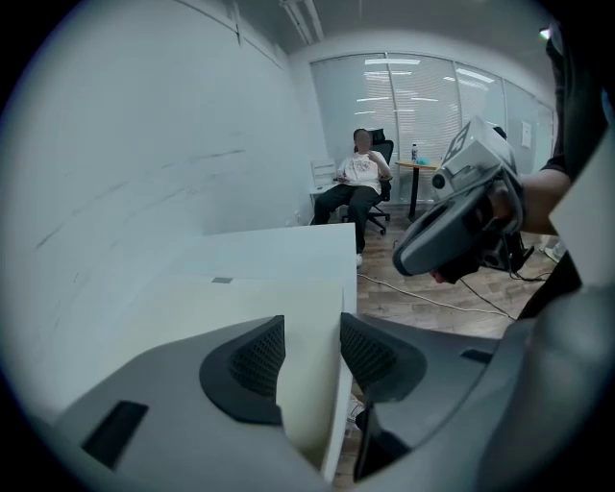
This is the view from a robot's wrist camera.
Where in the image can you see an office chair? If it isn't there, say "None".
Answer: (386, 151)
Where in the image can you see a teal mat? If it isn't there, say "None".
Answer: None
